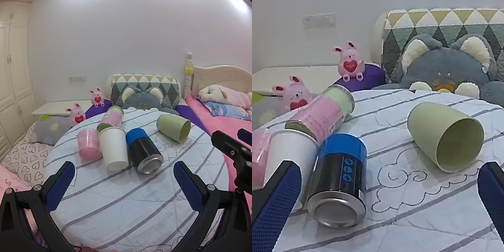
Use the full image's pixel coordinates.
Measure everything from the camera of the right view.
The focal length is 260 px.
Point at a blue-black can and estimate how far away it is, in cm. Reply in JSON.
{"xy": [339, 183], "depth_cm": 25.8}
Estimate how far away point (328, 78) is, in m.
1.463
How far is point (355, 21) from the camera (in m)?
1.446
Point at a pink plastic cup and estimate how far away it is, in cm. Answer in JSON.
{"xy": [255, 156], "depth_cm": 33.1}
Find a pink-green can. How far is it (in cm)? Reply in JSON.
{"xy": [322, 116], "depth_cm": 41.8}
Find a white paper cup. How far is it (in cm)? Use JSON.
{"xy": [287, 149], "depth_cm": 30.5}
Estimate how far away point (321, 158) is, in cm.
30.3
